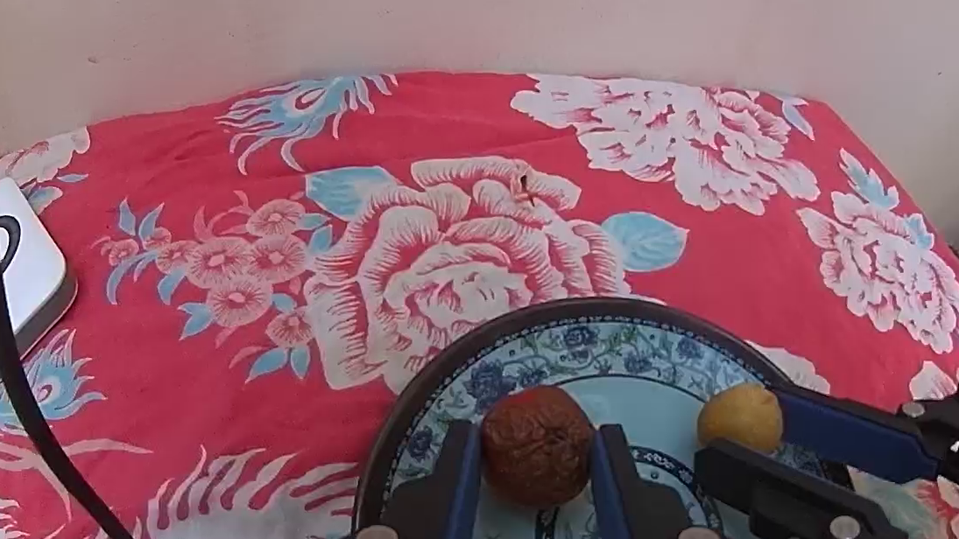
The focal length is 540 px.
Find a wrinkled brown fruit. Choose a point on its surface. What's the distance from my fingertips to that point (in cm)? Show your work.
Where the fingertips would meet: pixel (527, 441), depth ≈ 13.1 cm
Wrinkled brown fruit: pixel (535, 435), depth ≈ 11.8 cm
Ahead = object depth − fingertip depth = 11.8 − 13.1 = -1.3 cm
Right of the fingertips ≈ 0.2 cm
Down from the fingertips ≈ -0.5 cm
Total distance = √(ahead² + right² + down²) = √((-1.3)² + 0.2² + (-0.5)²) = 1.4 cm
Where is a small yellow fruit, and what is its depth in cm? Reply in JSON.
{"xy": [744, 415], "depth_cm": 13.7}
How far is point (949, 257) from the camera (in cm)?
26.6
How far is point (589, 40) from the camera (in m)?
0.262
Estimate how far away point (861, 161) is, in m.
0.308
